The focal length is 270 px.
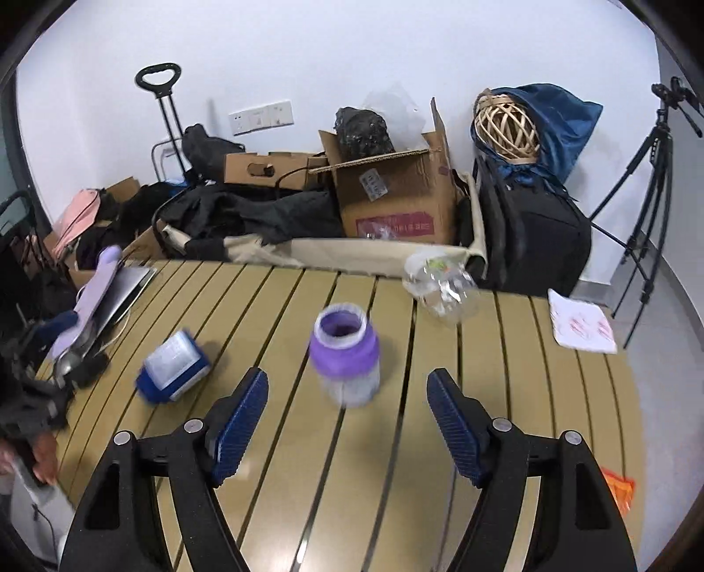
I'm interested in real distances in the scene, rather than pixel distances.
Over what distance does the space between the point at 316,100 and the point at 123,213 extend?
703 millimetres

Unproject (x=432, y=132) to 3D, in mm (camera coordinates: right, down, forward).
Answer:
(231, -458, 613)

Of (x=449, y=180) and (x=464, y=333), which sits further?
(x=449, y=180)

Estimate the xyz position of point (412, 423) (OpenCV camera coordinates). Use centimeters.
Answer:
(6.4, 12.3, 24.5)

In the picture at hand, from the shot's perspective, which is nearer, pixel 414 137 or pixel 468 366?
pixel 468 366

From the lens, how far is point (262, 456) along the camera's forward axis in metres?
0.23

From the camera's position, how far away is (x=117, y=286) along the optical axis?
0.43 metres

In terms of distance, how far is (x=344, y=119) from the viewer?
0.56 metres

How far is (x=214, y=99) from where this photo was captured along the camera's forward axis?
0.70m

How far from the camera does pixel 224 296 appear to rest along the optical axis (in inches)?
16.07

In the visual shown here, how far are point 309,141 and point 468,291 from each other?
764 mm

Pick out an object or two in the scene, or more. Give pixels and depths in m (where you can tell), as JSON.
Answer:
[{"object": "slatted tabletop", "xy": [506, 374], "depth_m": 0.265}, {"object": "purple jar", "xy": [344, 354], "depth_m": 0.210}, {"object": "white paper", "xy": [581, 328]}, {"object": "crumpled clear plastic bag", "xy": [442, 286]}, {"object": "tripod", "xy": [651, 176]}]

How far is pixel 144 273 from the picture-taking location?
0.46m

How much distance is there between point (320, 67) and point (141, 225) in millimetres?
746

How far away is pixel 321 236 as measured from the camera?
0.44 m

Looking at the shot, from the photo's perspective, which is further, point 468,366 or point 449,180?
point 449,180

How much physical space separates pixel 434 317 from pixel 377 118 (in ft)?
1.81

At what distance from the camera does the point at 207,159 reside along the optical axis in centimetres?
65.7
